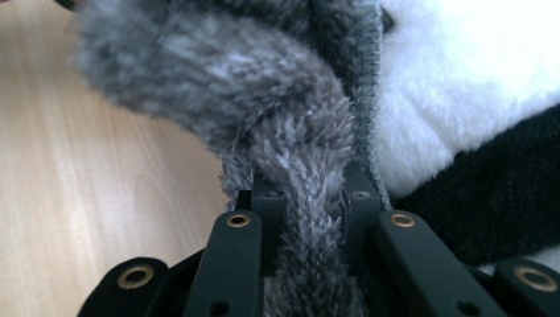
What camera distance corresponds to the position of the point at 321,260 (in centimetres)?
7.8

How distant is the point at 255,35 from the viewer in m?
0.075

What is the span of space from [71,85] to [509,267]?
0.244 m

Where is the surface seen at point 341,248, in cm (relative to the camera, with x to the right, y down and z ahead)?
(1.7, 2.5, 8.0)

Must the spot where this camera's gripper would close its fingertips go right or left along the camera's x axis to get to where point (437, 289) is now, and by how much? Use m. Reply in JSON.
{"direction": "right", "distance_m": 0.019}

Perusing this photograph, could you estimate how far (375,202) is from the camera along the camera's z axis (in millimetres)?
75

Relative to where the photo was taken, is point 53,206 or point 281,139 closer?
point 281,139

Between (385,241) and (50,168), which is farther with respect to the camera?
(50,168)

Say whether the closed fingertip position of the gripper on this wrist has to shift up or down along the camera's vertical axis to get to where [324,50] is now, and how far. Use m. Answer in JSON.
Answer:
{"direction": "up", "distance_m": 0.038}

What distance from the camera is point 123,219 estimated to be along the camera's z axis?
0.167 m

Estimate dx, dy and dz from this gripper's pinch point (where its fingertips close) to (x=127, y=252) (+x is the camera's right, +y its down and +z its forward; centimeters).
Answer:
(-9.5, 4.7, 4.9)

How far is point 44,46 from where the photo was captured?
0.673 ft

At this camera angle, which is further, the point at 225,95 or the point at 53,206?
the point at 53,206

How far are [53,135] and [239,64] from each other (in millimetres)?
175

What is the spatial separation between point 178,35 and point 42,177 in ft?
0.544

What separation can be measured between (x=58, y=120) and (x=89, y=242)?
0.278 ft

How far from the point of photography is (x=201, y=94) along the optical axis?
0.077 meters

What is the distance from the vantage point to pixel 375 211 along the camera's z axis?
76 mm

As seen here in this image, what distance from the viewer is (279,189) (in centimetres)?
8.2

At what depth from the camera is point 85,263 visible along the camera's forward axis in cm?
16.0

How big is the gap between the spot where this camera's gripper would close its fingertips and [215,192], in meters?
0.074

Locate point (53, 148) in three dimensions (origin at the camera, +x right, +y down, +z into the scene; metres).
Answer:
(-0.144, -0.006, 0.182)

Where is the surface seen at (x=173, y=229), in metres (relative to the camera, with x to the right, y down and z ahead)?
(-0.060, 0.041, 0.164)

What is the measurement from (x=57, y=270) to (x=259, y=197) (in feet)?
0.507

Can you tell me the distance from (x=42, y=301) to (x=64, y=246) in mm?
29
